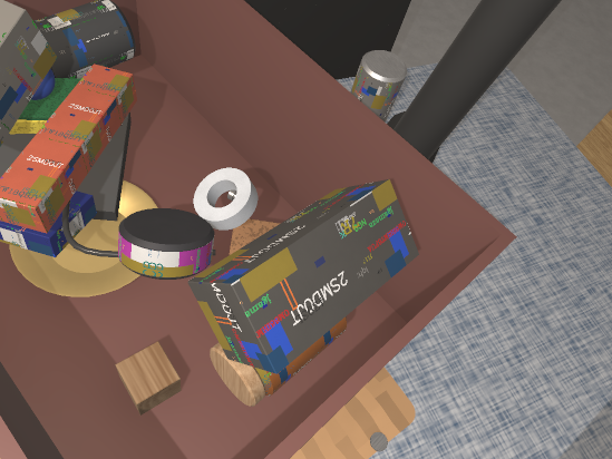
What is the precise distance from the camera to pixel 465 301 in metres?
0.666

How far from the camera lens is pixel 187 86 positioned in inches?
28.90

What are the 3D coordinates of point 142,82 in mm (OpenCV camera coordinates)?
(-247, -220, 761)

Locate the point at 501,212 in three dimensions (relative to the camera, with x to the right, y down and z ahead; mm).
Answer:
(293, -26, 764)

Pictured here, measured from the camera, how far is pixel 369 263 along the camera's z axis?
42.3 cm

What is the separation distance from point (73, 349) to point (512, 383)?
50.7 centimetres

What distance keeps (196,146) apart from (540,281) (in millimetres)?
516

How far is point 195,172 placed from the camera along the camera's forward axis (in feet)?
2.267

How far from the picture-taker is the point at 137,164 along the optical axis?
2.229 ft

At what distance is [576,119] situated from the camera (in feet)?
6.727

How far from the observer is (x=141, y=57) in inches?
31.12

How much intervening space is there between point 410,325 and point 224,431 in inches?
9.94

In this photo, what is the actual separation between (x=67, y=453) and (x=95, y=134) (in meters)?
0.312

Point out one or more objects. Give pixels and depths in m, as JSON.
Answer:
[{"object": "can", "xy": [165, 243], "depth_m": 0.430}]

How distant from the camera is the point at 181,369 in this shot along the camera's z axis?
0.545m
